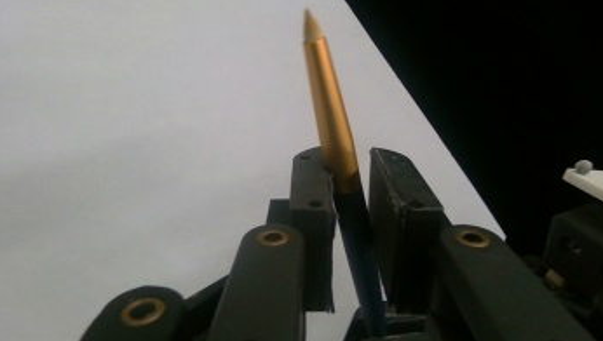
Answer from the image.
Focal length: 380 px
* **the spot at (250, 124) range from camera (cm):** 25.2
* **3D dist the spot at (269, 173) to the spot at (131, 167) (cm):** 8.6
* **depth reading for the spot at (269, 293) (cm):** 5.9
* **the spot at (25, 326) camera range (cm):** 12.6
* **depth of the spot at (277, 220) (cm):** 8.9
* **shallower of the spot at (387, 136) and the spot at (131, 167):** spot at (131, 167)
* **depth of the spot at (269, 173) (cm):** 24.2
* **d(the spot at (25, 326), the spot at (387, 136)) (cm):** 32.2
